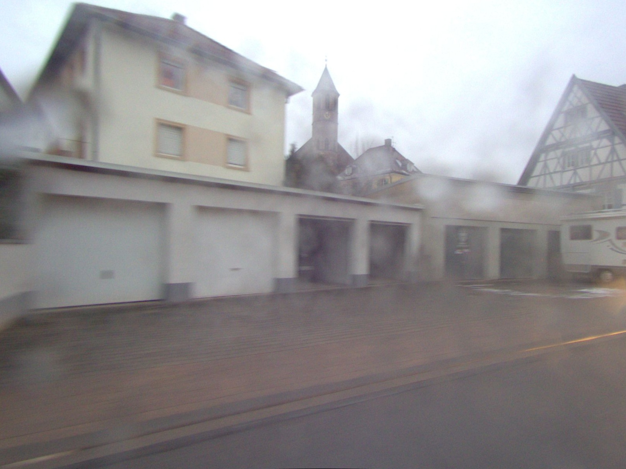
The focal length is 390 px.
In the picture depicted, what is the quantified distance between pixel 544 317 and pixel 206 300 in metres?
7.10

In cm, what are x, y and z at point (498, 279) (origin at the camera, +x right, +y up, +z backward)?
(759, -178, -1549)

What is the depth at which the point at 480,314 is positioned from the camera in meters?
7.32

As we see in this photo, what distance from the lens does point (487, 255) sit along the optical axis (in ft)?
52.7

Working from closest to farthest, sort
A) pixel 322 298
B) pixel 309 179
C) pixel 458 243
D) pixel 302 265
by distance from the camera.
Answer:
pixel 322 298, pixel 302 265, pixel 458 243, pixel 309 179

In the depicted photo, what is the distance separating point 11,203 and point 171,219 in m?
2.81

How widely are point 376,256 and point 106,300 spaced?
10809 mm

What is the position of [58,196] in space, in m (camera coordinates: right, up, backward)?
(-4.85, 0.71, -7.51)

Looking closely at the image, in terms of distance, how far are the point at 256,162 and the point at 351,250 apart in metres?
9.79

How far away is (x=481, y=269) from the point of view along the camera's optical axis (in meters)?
16.2

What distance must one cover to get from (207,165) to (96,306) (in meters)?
11.5

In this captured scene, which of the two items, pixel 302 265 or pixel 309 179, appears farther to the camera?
pixel 309 179

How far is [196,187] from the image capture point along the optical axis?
8.96m

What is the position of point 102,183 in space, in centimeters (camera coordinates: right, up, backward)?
(-415, 98, -776)

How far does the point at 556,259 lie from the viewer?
673 inches

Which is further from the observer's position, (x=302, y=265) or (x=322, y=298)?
(x=302, y=265)

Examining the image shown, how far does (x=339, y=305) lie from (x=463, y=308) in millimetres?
2561

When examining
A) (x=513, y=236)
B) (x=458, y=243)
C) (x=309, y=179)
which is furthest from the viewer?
(x=309, y=179)

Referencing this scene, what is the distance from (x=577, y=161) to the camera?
22171 mm

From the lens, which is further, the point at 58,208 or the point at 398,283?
the point at 398,283

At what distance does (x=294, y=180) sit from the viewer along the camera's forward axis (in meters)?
19.9

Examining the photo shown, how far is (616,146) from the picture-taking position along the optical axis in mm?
19974

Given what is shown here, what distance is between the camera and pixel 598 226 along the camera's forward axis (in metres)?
15.4
